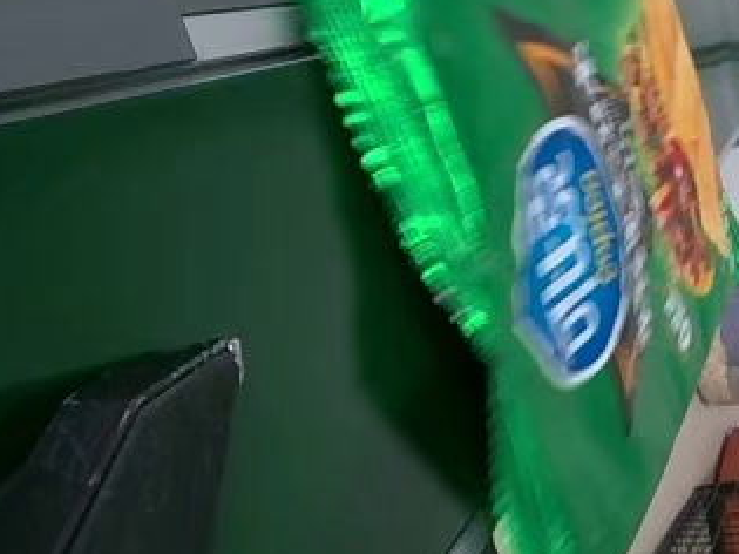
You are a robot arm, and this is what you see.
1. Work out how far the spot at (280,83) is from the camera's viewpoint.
~0.122 m
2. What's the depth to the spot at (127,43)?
~0.104 m
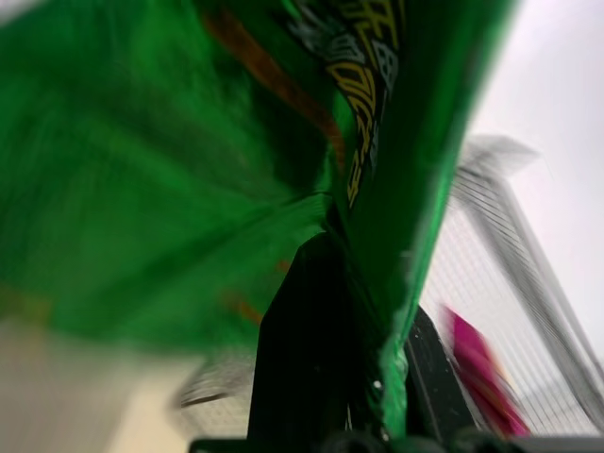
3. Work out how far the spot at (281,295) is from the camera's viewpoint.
~0.072 m
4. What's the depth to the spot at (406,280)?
~0.065 m
